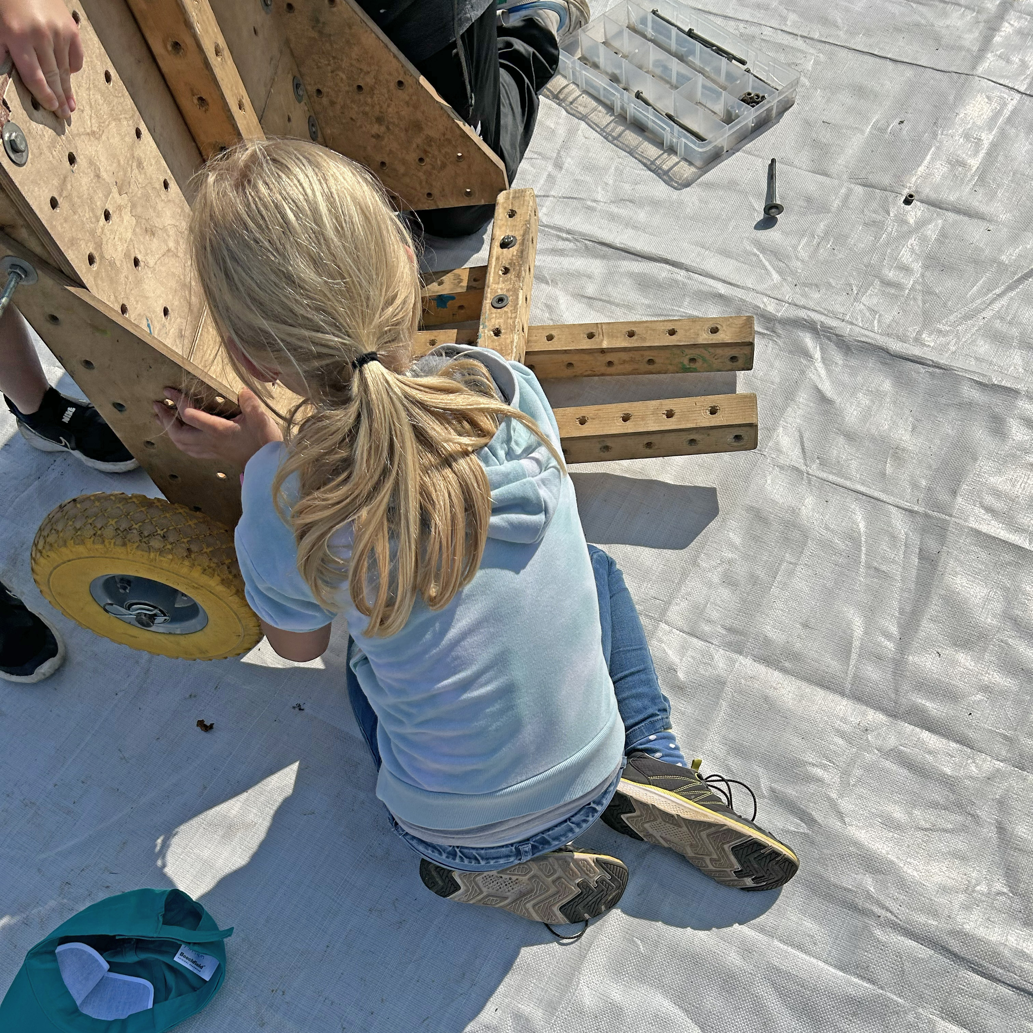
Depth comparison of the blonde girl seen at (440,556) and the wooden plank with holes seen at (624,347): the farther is the wooden plank with holes.
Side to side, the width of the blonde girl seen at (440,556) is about 0.273 metres.
